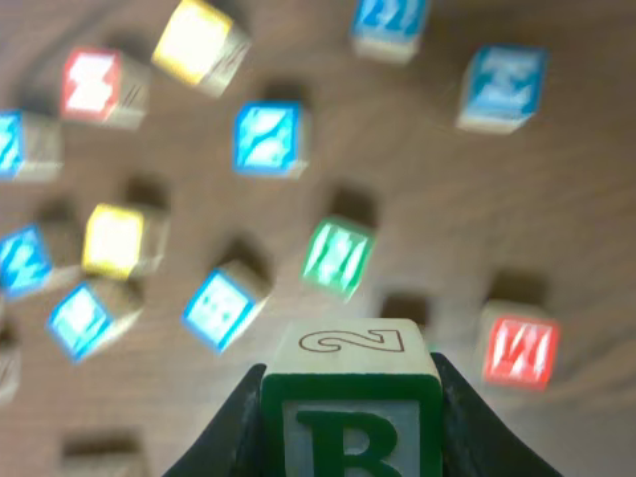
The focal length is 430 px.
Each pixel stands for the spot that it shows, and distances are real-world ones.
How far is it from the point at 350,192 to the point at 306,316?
3.02 inches

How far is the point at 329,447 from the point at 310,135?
192mm

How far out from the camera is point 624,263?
21.9 cm

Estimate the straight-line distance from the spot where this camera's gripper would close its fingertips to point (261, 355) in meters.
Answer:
0.176

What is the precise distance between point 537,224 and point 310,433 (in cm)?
19.6

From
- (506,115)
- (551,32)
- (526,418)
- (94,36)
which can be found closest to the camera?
(506,115)

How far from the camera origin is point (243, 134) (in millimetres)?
220

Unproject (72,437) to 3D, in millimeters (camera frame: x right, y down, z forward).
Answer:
(-166, 135, 296)

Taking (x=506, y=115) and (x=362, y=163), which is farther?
(x=362, y=163)

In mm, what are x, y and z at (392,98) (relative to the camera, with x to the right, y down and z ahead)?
(41, -77, 234)

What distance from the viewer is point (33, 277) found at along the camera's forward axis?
0.252 m

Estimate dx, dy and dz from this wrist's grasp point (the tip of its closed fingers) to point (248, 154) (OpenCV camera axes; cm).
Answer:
(-3.9, -7.7, 12.5)

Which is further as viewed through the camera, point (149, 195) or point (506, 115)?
point (149, 195)

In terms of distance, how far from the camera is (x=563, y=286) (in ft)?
0.741

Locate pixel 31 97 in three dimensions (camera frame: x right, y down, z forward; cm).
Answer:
(-18.0, -8.9, 27.6)

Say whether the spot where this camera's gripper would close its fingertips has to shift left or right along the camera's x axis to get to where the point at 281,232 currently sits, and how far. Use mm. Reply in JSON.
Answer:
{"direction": "left", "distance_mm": 25}

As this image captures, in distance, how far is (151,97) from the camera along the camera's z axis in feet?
0.853

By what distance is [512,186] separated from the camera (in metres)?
0.226

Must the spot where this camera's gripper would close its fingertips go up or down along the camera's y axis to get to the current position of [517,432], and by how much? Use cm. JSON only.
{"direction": "down", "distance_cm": 7.6}

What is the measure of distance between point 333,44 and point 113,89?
12.1cm

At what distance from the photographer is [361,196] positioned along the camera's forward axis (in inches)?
9.52

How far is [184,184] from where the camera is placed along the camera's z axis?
0.262 m

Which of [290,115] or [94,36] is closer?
[290,115]

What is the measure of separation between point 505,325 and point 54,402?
291 millimetres

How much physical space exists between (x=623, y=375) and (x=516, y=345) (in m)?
0.076

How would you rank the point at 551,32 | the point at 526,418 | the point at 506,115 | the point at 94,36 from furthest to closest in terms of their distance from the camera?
1. the point at 94,36
2. the point at 526,418
3. the point at 551,32
4. the point at 506,115

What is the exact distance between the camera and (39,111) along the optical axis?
275mm
